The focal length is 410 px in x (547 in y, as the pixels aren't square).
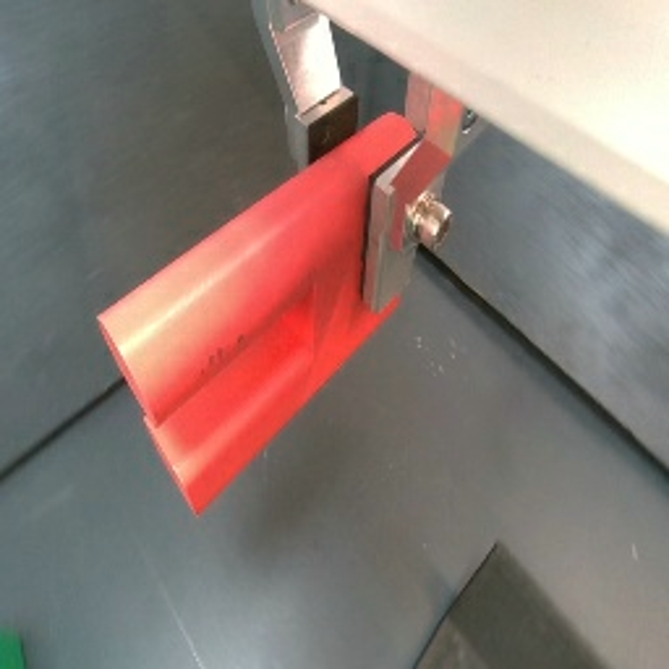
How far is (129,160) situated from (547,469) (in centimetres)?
29.9

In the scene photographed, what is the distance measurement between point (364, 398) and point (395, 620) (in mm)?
100

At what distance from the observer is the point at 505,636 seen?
19.3cm

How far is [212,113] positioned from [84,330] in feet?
0.445

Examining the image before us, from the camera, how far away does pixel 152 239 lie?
26.4 cm

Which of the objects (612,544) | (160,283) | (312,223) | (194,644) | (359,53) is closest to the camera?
(160,283)

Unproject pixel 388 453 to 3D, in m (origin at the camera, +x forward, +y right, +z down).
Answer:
(0.254, 0.038, 0.054)

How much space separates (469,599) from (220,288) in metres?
0.172

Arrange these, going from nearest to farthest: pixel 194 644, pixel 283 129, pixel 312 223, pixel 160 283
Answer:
pixel 160 283
pixel 312 223
pixel 194 644
pixel 283 129

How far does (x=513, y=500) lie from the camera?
0.244 metres

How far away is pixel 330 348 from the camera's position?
164 mm

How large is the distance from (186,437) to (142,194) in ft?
0.557

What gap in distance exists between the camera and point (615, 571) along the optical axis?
228 mm

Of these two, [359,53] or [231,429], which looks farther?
[359,53]

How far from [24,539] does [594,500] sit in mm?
329

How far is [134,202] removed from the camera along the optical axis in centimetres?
25.7

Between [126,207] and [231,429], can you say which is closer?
[231,429]

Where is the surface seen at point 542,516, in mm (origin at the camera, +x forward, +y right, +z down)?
(240, 127, 79)

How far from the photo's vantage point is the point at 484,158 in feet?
0.991

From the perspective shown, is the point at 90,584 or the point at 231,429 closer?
the point at 231,429

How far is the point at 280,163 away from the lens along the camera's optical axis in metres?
0.309

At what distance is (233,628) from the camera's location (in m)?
0.207

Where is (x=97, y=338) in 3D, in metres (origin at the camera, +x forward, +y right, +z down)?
(0.251, -0.142, 0.001)
